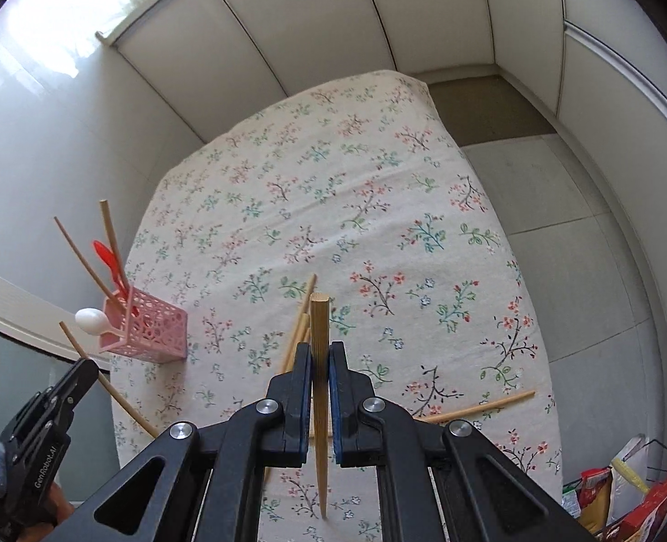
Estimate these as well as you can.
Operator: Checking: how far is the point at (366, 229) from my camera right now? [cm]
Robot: 30.5
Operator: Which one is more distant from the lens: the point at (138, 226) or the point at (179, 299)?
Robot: point at (138, 226)
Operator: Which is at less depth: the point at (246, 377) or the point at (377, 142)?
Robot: point at (246, 377)
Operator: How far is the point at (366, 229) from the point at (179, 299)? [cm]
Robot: 28.7
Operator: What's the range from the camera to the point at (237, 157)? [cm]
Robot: 46.8
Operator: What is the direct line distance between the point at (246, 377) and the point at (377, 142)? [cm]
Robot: 34.6
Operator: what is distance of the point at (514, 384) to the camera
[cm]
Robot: 19.1
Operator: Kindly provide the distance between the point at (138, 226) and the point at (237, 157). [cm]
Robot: 41.8
